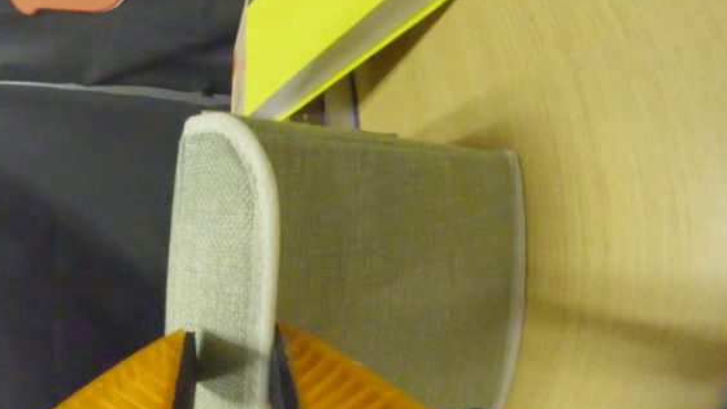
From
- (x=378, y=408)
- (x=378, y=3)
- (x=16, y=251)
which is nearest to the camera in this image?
(x=378, y=408)

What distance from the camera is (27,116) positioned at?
0.771m

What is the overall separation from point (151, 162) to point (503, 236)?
884 millimetres

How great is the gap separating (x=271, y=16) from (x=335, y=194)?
0.335 meters

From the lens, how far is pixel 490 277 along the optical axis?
0.194m

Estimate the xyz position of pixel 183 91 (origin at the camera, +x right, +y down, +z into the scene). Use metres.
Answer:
(-0.433, -0.318, 0.923)

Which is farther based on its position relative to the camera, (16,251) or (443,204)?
(16,251)

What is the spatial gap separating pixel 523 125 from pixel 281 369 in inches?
7.47

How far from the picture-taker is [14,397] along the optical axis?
707 mm

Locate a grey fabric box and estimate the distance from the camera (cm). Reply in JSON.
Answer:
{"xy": [386, 272], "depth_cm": 15.5}

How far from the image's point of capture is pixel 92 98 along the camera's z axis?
2.725 ft

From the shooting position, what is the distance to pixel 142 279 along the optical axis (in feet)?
2.834

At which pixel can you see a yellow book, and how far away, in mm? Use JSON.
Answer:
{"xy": [342, 0], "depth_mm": 292}

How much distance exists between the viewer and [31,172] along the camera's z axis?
0.776 m

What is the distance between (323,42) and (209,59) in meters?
0.610

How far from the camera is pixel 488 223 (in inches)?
7.69

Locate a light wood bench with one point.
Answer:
(632,104)

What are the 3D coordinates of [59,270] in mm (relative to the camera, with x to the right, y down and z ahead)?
(-699, 210, 794)

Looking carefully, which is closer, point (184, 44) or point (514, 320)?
point (514, 320)

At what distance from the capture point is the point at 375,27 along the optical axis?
0.282 metres
